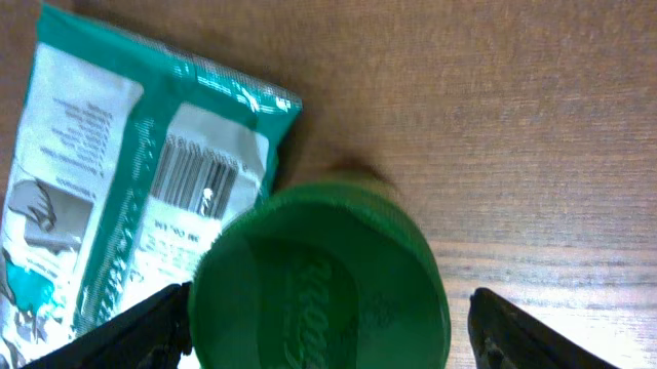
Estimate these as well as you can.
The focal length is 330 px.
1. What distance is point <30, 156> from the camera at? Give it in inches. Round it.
Roughly 6 inches.
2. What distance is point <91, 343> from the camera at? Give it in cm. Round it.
I'd estimate 6 centimetres.
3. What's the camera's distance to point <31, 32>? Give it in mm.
179 millimetres from the camera.
